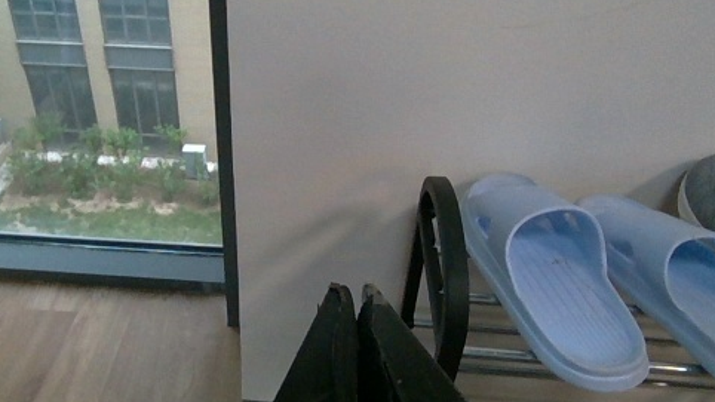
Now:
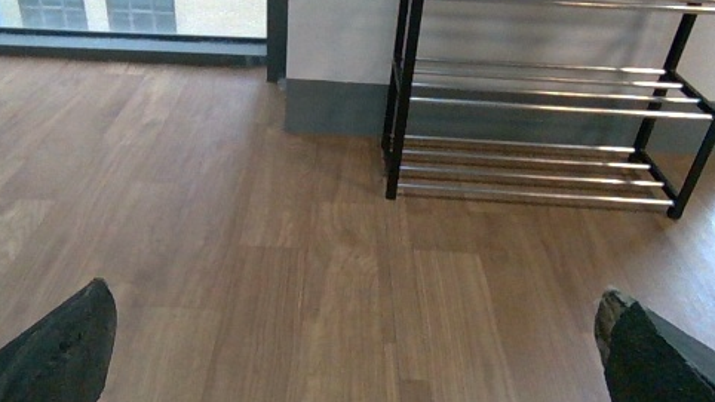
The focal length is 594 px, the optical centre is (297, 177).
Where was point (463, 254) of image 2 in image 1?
hidden
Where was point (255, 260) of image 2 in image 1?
hidden
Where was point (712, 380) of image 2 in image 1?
on the gripper
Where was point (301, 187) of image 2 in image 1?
hidden
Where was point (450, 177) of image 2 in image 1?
hidden
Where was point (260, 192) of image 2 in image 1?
hidden
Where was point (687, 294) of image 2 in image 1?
hidden
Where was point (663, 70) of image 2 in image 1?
hidden
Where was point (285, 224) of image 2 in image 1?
hidden
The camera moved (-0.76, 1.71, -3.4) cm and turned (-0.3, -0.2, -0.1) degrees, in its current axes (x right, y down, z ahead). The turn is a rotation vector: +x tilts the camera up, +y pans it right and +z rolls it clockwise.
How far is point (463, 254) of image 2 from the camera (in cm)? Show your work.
Same point in image 1: hidden, so can't triangulate
Estimated depth ~ 89.5 cm
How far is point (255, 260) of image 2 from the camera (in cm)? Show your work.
Same point in image 1: hidden, so can't triangulate
Estimated depth ~ 88.3 cm
